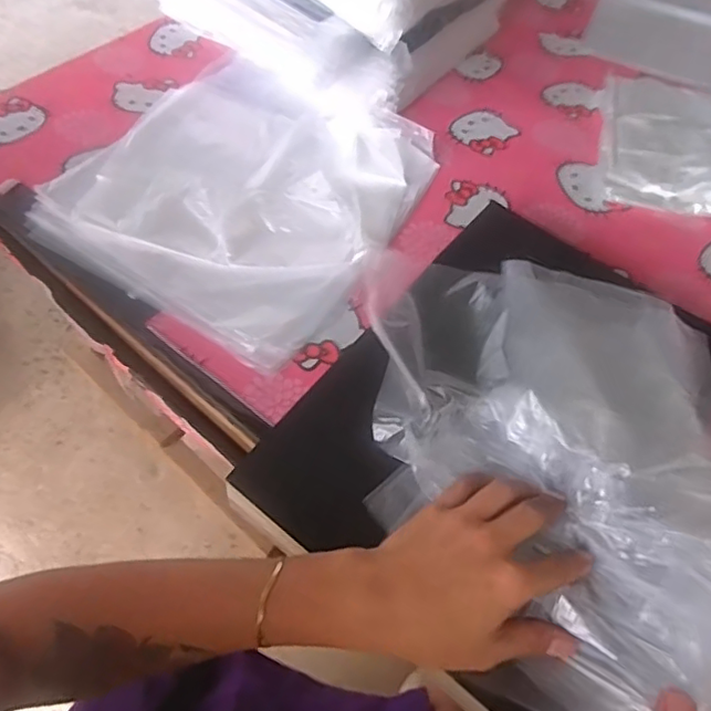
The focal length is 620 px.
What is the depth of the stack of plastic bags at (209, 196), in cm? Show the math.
Edge pixels: (76, 164), (332, 326)
True span ≈ 32.9 cm
Span in pixels = sqrt((332 - 76)^2 + (326 - 164)^2) = 303 px
Distance from the camera = focal length * true span / span in pixels = 620 * 32.9 / 303 = 67.3 cm
